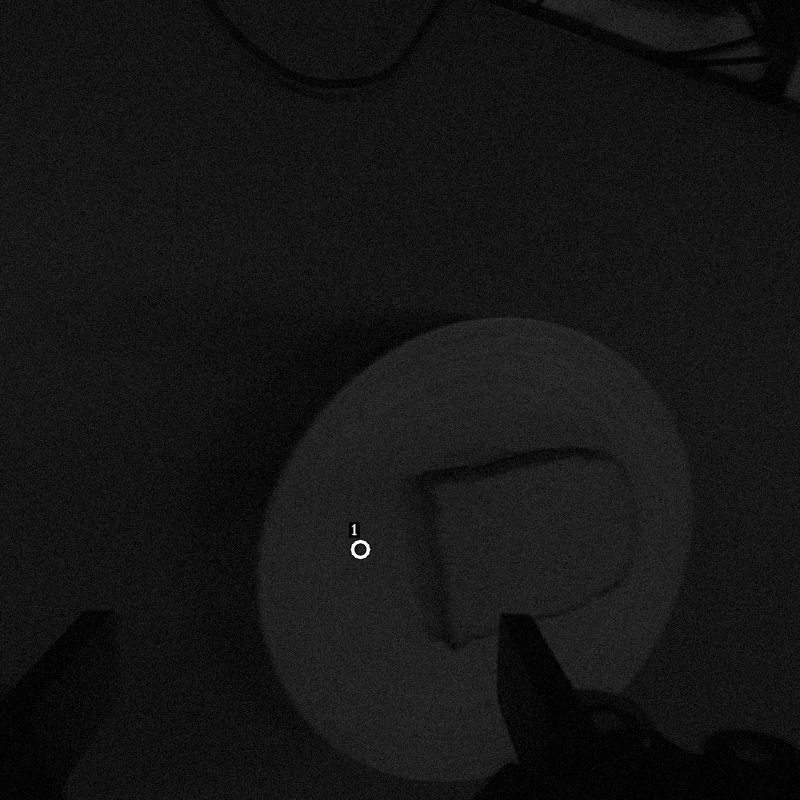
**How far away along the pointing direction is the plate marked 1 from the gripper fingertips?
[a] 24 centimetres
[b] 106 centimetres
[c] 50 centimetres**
a

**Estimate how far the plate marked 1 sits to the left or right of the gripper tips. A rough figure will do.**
2 centimetres right.

